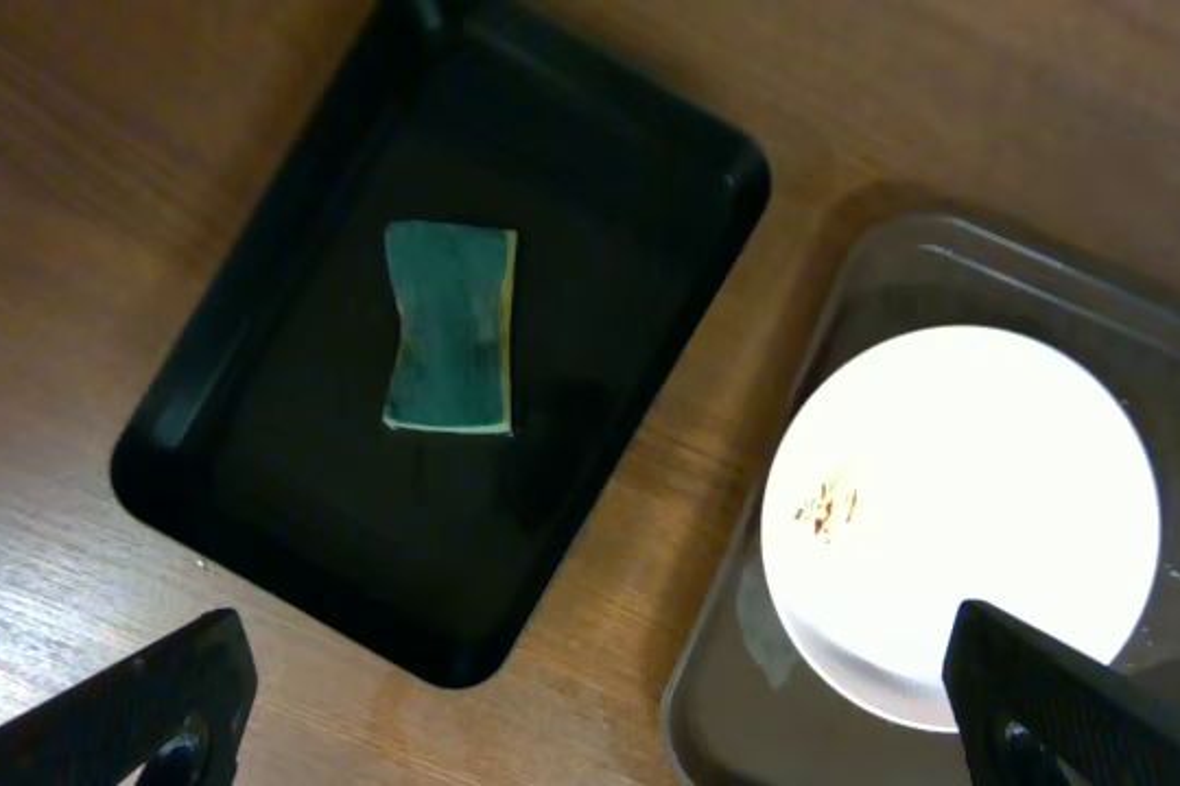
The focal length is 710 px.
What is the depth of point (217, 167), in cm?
33.7
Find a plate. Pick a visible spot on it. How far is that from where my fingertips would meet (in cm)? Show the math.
Where the fingertips would meet: pixel (598, 645), depth ≈ 9.5 cm
Plate: pixel (960, 490), depth ≈ 34.5 cm
Forward = object depth − fingertip depth = 34.5 − 9.5 = 25.0 cm
Right of the fingertips ≈ 17.4 cm
Down from the fingertips ≈ 1.3 cm
Distance = √(forward² + right² + down²) = √(25.0² + 17.4² + 1.3²) = 30.5 cm
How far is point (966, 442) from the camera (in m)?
0.345
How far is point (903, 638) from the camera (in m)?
0.343
